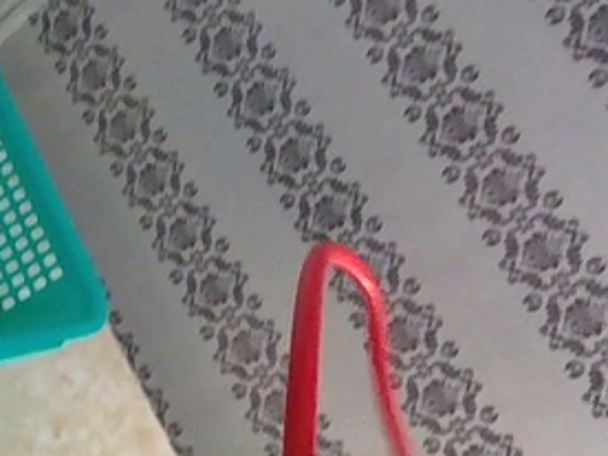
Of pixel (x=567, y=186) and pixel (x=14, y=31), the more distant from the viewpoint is pixel (x=14, y=31).
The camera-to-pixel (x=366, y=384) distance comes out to 741 mm.
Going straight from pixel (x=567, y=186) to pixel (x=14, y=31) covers 555 mm.
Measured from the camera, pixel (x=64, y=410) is 653 mm away.
